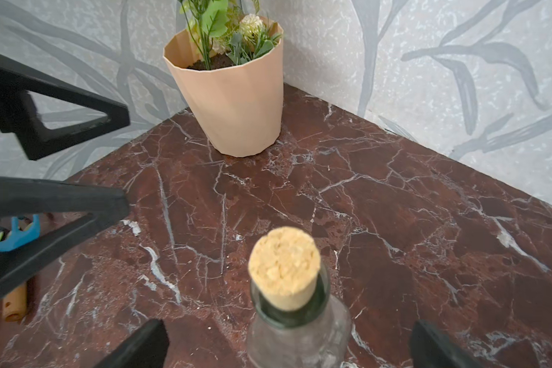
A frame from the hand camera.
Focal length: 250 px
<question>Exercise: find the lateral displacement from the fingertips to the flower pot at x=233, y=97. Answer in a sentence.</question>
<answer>Taken left-right from the claw, the flower pot at x=233, y=97 is located 0.085 m left.</answer>
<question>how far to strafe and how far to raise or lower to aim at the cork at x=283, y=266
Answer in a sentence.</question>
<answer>The alignment correction needed for the cork at x=283, y=266 in the end effector's frame is 0.001 m left and 0.032 m up.</answer>
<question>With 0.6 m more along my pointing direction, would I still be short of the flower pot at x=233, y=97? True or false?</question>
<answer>false</answer>
